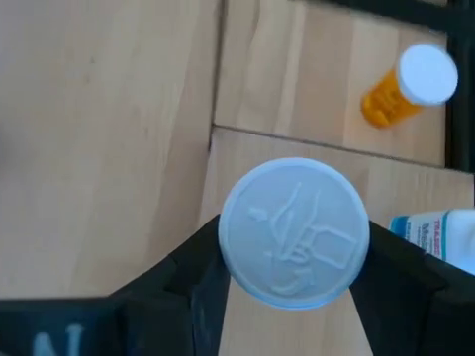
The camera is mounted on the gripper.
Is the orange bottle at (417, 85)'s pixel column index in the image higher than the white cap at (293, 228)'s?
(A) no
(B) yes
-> (B) yes
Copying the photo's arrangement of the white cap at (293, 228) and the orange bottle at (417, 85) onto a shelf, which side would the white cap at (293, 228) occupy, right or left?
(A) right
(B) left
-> (B) left
